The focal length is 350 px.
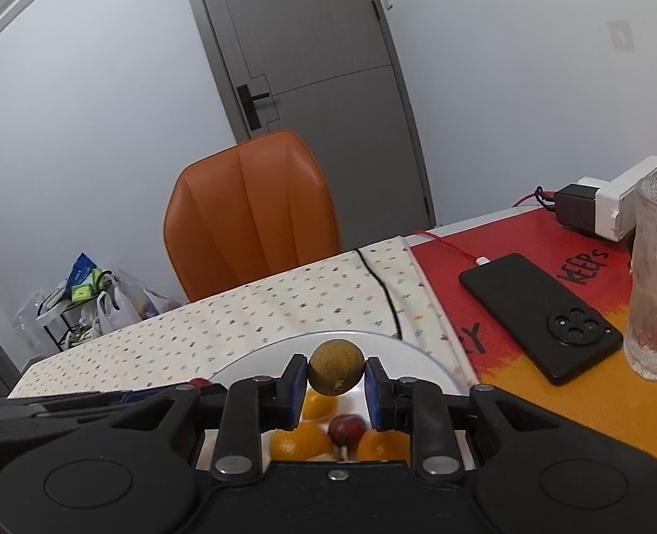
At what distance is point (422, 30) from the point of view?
3.746ft

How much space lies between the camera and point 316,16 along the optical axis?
142.3cm

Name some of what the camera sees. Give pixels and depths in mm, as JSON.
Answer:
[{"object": "black phone", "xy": [541, 315], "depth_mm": 247}, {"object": "brown kiwi", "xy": [337, 367], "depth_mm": 125}, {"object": "charger block", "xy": [608, 206], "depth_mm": 270}, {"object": "red fruit", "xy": [346, 428], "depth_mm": 194}]

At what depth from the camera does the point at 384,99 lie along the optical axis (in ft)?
5.390

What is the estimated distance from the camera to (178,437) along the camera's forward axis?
0.221 ft

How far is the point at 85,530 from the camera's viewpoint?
1.23 inches

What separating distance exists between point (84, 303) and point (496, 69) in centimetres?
223.6

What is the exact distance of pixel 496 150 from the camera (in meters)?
1.005

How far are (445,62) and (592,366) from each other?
4.063 ft

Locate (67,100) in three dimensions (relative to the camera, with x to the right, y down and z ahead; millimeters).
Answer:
(-1477, -954, 1418)

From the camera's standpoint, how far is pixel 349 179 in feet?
5.957

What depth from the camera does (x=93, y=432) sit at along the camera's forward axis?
0.185ft

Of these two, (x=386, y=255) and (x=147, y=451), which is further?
(x=386, y=255)

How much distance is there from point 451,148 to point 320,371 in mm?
1454

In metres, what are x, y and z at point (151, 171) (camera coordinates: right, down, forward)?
(-0.948, -0.519, 1.680)

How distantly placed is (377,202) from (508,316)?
1.670 metres

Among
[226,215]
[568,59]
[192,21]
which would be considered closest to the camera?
[568,59]

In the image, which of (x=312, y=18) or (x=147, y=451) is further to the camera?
(x=312, y=18)
